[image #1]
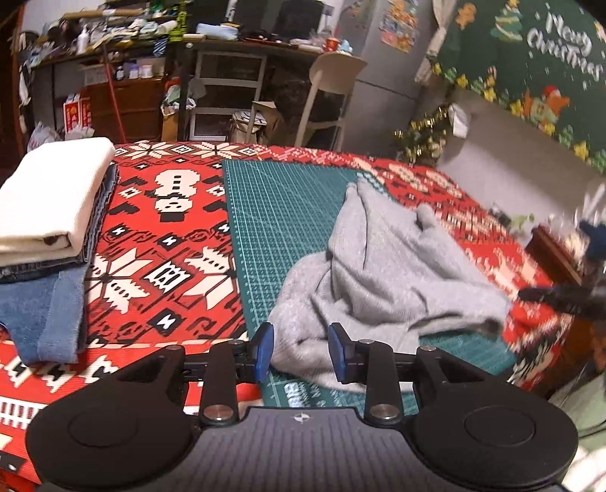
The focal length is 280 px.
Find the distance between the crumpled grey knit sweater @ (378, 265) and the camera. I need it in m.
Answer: 0.302 metres
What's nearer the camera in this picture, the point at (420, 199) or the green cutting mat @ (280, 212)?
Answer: The green cutting mat @ (280, 212)
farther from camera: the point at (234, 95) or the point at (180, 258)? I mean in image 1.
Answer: The point at (234, 95)
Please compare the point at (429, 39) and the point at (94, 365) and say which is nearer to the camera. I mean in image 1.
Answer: The point at (94, 365)
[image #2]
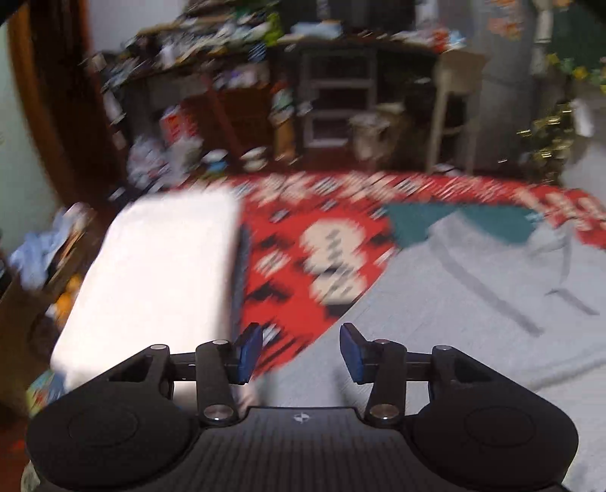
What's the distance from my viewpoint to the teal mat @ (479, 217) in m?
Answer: 0.347 metres
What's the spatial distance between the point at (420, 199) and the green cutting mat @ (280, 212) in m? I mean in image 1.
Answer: 0.316 metres
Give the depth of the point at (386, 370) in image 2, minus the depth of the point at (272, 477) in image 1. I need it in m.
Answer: 0.041 metres
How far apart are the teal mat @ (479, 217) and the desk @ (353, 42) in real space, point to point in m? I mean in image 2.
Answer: 1.315 metres
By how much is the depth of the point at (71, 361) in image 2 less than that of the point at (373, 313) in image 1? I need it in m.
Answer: 0.095 metres
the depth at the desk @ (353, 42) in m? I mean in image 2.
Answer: 1.099 metres
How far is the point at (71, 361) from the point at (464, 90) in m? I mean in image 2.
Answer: 1.262 metres
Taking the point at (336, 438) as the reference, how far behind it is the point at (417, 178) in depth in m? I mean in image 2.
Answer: 0.383 metres
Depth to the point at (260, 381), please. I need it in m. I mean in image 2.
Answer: 0.211 metres
